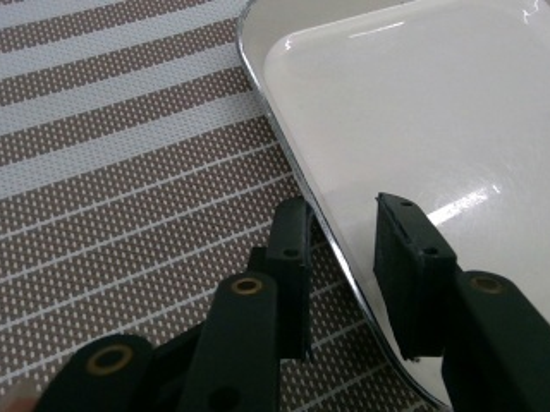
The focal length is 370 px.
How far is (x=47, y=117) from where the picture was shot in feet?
0.420

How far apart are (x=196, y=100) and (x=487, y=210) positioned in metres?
0.105

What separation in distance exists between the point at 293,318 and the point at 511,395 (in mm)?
39

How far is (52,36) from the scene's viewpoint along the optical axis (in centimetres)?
14.1

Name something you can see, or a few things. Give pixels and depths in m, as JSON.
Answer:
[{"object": "white square plate", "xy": [475, 129], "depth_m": 0.129}, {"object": "striped placemat", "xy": [97, 172], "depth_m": 0.120}]

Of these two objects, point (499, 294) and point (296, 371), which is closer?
point (499, 294)

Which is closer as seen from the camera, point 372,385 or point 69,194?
point 372,385

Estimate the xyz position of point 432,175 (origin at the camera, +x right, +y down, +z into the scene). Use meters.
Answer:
(0.053, -0.010, 0.121)

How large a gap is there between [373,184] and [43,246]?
10.0cm

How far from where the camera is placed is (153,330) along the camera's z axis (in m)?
0.103

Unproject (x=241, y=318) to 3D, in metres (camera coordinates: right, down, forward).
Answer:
(-0.005, 0.018, 0.062)

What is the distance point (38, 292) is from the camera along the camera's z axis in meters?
0.107

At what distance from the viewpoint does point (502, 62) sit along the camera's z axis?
142mm

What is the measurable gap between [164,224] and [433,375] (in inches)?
3.43

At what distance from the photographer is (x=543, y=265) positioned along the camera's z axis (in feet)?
0.359

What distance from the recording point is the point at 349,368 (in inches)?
3.88

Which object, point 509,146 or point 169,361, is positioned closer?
point 169,361

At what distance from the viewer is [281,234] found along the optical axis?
3.20 inches
